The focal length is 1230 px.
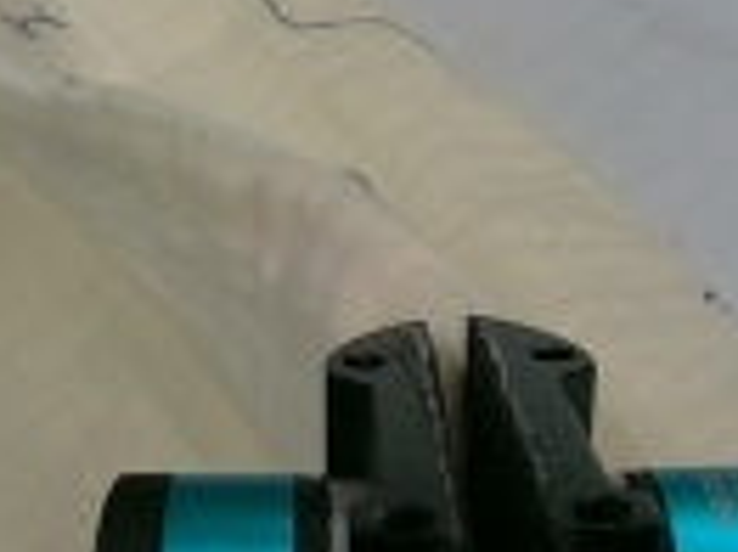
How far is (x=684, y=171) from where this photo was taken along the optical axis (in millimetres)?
201

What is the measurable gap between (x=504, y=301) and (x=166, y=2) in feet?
0.371

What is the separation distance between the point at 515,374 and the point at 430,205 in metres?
0.101

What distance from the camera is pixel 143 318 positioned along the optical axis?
0.215 meters

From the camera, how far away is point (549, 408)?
9.4cm

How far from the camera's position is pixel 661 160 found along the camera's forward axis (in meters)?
0.204

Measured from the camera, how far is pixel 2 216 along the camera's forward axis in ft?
0.798

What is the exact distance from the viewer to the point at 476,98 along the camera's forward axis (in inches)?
8.66

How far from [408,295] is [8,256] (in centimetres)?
10.9

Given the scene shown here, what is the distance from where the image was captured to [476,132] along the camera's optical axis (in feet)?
0.700

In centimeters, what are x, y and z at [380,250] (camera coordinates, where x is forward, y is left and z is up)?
(16.3, -0.1, 0.3)

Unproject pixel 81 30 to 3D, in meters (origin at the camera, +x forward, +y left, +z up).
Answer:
(0.260, 0.060, 0.051)

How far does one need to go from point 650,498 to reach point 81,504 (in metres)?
0.130

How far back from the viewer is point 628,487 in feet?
0.282

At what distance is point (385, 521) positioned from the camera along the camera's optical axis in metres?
0.080

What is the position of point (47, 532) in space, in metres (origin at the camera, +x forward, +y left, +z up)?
(0.192, 0.052, -0.041)
